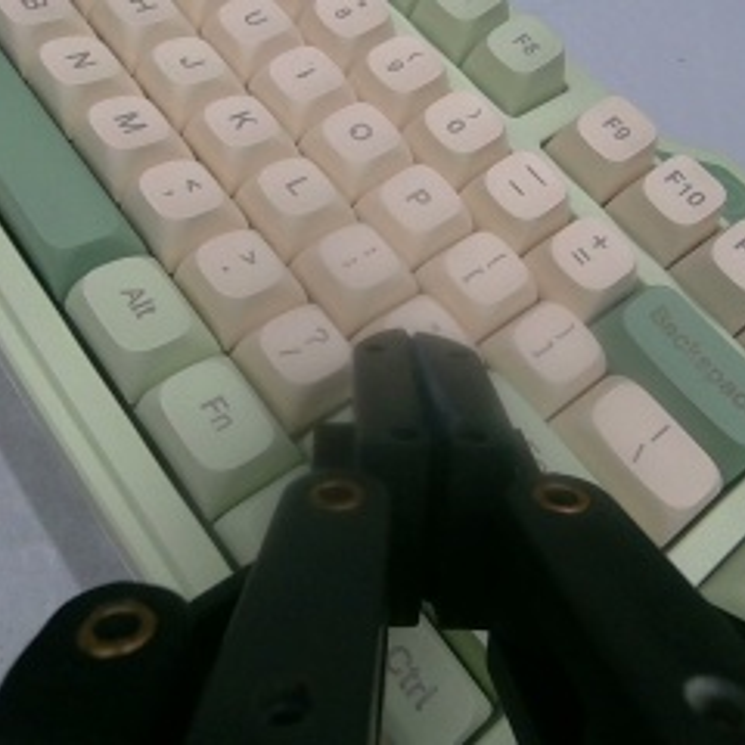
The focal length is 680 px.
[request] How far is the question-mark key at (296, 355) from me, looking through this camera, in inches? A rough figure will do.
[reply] 4 inches
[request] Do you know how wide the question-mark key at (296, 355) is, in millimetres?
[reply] 16 millimetres
